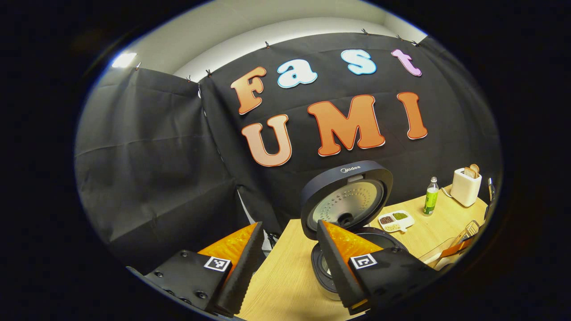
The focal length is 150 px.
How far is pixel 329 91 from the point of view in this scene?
2.143 ft

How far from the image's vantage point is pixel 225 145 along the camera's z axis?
96.6cm

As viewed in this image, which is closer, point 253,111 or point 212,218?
point 212,218

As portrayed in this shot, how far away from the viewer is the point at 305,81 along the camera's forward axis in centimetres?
69.0

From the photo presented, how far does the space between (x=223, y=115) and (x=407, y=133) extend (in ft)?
3.918

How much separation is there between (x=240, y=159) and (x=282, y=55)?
0.890 metres

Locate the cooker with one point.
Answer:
[330, 267]

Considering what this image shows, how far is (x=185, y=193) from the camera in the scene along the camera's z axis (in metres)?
0.595

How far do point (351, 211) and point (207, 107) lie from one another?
117.6cm

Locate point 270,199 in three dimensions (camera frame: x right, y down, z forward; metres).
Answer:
(-0.123, 0.324, 1.042)

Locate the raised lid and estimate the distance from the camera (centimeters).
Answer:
(345, 201), 29.8 centimeters

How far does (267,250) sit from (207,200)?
1.033 metres

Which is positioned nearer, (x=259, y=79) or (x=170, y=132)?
(x=170, y=132)

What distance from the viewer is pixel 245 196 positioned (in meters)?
1.067

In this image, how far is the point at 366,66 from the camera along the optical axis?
1.774 feet

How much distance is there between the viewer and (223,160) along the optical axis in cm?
100.5

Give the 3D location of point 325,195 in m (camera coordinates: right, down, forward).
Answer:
(0.071, 0.070, 0.248)

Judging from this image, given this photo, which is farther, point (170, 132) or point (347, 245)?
point (170, 132)

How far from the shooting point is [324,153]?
0.730 m
